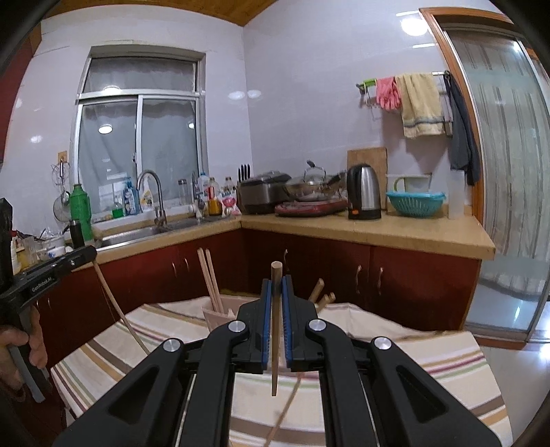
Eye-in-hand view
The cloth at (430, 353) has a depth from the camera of 30.7 cm.
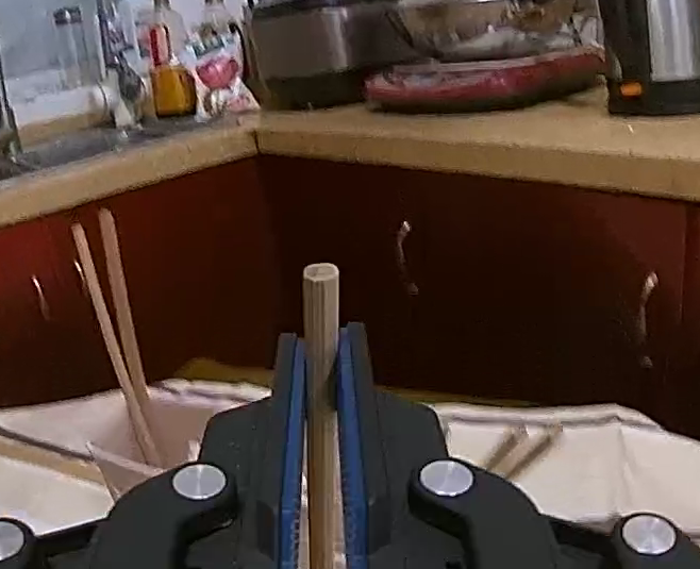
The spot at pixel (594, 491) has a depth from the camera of 45.4 cm.
